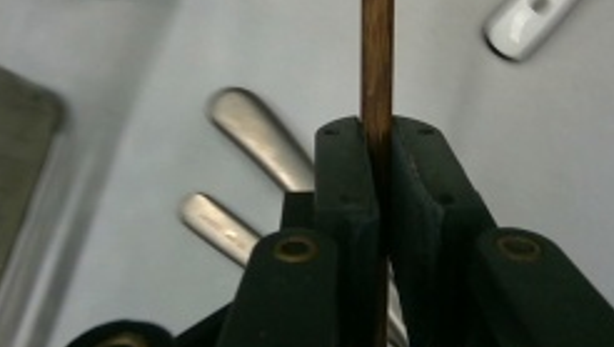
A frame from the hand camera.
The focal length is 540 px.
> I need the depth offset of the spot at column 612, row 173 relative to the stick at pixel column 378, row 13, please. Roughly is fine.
about 3 inches
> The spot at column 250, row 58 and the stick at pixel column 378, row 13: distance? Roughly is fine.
about 4 inches
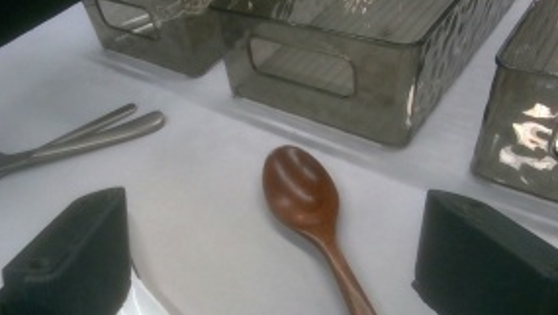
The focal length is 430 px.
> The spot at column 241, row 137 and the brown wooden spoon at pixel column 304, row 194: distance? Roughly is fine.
about 4 inches
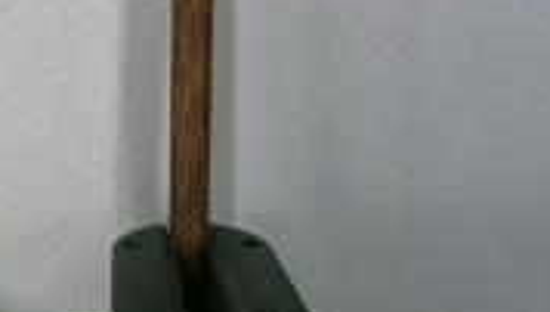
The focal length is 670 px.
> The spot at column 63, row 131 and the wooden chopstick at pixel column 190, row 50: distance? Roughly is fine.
about 1 inch
